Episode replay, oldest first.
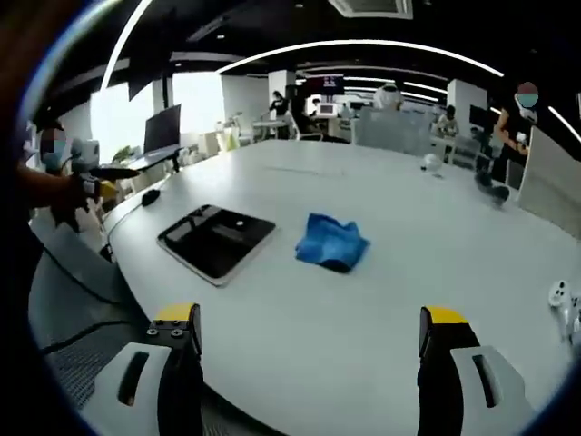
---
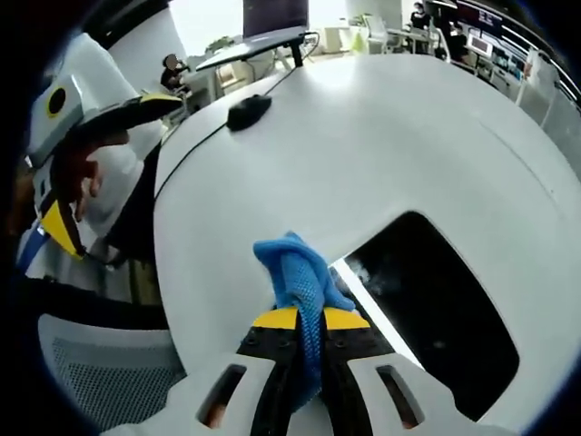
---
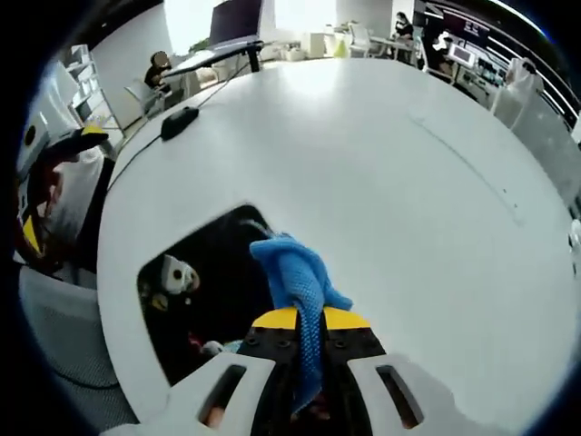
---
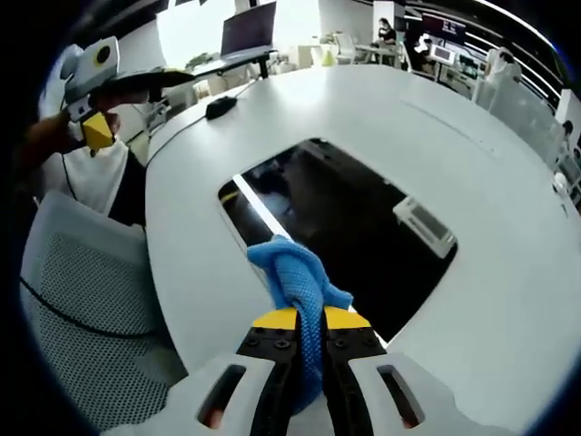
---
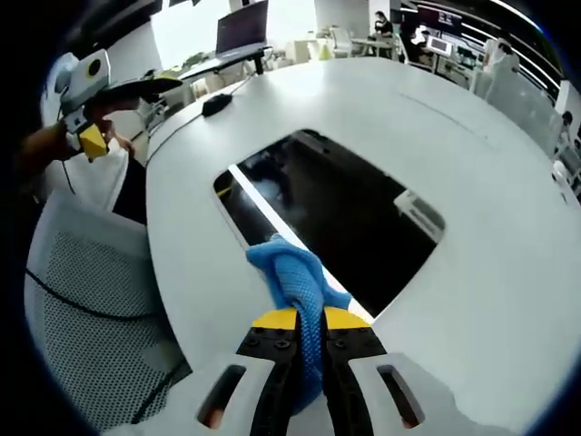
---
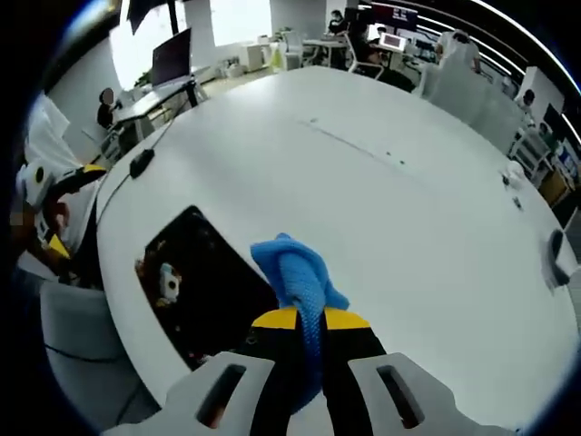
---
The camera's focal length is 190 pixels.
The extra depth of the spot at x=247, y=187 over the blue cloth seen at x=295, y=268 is 7.6 in.
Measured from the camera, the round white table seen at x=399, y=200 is 11.3 in away.
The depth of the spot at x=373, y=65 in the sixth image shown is 54.4 in.
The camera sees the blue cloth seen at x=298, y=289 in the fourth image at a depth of 4.3 in.
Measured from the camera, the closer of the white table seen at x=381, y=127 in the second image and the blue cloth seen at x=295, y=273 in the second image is the blue cloth.
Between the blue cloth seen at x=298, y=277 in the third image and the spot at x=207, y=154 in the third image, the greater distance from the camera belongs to the spot at x=207, y=154 in the third image.
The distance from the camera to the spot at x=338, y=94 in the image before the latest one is 13.5 in.
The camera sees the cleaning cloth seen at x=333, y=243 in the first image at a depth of 11.3 in.
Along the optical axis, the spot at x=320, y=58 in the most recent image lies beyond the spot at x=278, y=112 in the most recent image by 95.9 in.
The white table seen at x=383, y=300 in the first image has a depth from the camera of 8.3 in.
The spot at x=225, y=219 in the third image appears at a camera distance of 6.8 in.
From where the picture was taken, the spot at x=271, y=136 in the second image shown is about 9.9 in away.
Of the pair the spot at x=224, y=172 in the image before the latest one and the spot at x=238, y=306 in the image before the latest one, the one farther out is the spot at x=224, y=172 in the image before the latest one.
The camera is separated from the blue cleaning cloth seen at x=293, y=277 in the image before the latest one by 4.5 in.
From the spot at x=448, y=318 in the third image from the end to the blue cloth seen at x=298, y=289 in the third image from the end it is 5.2 in.
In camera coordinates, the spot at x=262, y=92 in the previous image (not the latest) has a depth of 15.9 in.
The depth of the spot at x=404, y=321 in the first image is 7.1 in.
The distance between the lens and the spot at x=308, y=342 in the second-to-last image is 3.4 in.
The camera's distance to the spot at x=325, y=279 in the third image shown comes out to 4.7 in.
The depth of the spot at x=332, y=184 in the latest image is 12.0 in.
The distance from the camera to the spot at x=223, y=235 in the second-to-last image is 7.1 in.
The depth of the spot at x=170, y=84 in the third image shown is 59.3 in.
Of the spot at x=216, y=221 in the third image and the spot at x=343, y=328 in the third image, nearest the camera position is the spot at x=343, y=328 in the third image.
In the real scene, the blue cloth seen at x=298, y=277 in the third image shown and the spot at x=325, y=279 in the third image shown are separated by 0.8 in, point to point.
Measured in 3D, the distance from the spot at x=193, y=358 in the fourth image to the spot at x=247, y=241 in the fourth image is 4.7 in.
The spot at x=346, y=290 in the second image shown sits 5.3 in from the camera.
